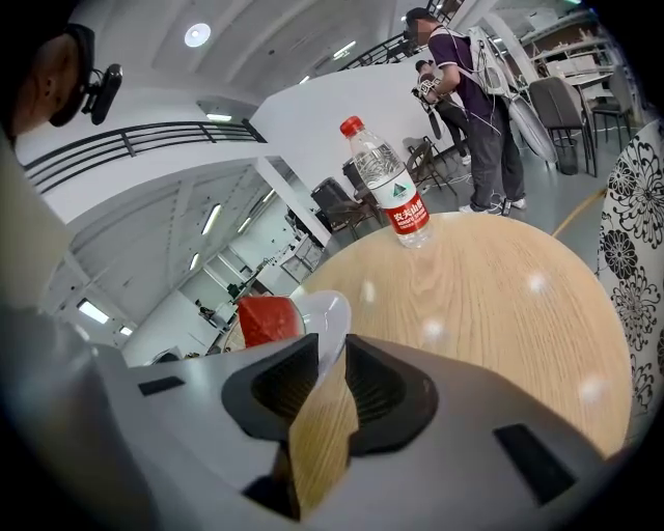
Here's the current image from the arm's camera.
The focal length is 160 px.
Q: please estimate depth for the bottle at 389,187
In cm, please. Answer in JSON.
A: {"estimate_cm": 19}
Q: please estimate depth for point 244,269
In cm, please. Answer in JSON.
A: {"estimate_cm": 505}
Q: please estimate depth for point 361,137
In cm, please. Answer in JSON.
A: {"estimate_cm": 17}
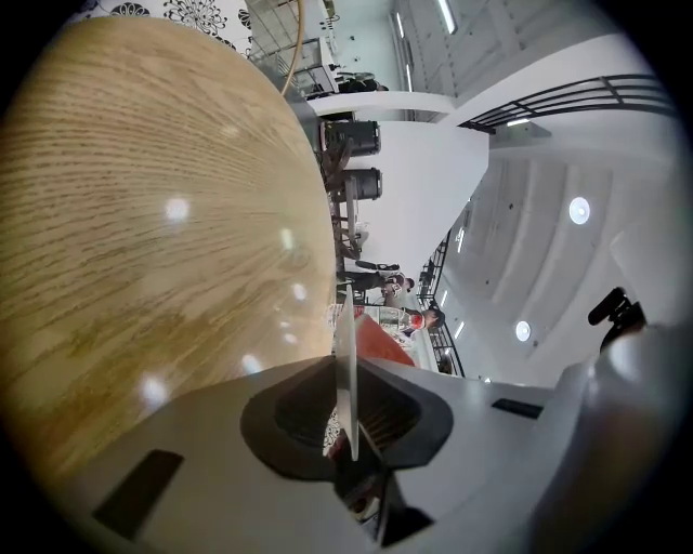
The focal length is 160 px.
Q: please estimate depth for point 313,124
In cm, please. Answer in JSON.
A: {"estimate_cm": 196}
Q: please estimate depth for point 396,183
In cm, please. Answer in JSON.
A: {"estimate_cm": 284}
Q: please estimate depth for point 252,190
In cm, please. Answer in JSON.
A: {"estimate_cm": 12}
